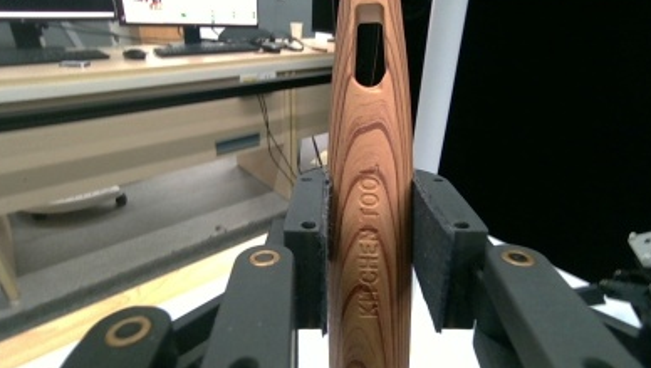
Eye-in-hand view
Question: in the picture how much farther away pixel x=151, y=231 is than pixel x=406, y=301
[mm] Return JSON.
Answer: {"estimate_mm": 1526}

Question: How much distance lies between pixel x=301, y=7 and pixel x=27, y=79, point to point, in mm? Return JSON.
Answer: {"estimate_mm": 4131}

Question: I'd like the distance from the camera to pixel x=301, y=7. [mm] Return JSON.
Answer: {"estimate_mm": 4668}

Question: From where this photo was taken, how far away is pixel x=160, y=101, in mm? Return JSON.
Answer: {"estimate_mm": 1014}

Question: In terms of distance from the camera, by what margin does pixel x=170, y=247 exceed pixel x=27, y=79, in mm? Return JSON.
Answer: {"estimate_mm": 436}

